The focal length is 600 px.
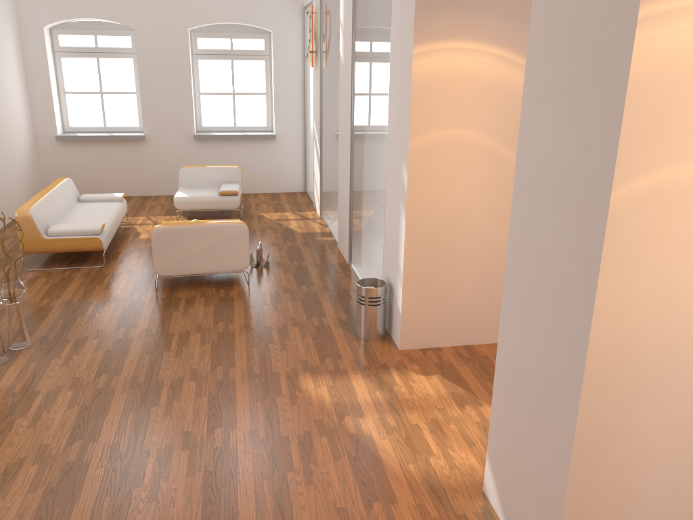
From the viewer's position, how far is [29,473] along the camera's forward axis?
10.6ft

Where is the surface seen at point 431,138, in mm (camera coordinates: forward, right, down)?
(4221, 597, -854)

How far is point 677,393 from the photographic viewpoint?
2.28 meters

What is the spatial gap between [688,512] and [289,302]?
3.72m

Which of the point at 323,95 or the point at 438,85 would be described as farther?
the point at 323,95

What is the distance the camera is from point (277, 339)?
15.9 ft

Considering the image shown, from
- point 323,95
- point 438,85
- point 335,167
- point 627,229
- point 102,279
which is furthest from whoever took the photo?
point 323,95

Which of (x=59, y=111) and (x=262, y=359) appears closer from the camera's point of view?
(x=262, y=359)

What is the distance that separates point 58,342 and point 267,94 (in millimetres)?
6525

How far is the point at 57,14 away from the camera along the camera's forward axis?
8.97m

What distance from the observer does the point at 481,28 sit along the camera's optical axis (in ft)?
13.3

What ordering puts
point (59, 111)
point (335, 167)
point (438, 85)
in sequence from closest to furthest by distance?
point (438, 85) < point (335, 167) < point (59, 111)

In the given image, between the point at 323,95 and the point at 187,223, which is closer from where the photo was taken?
the point at 187,223

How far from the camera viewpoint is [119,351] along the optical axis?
460 centimetres

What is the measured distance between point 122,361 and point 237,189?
4.43 metres

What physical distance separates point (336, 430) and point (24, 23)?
27.6 ft

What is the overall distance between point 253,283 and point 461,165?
8.72ft

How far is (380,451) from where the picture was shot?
3.45 meters

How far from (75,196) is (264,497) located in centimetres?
607

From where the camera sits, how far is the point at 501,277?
4661mm

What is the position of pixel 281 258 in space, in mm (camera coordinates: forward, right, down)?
(6855, -746, -12)

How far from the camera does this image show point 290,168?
10.3 meters

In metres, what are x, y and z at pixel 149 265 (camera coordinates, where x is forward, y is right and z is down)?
(6.59, -2.16, 0.06)
